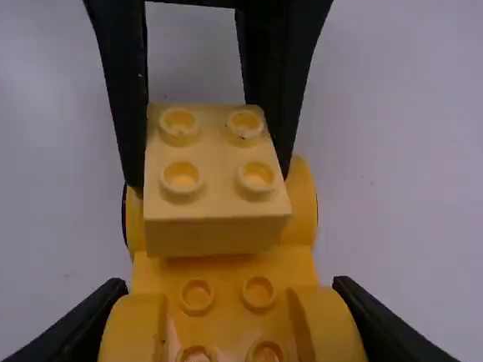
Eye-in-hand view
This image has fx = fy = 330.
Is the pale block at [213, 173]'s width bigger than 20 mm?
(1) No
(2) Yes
(2) Yes
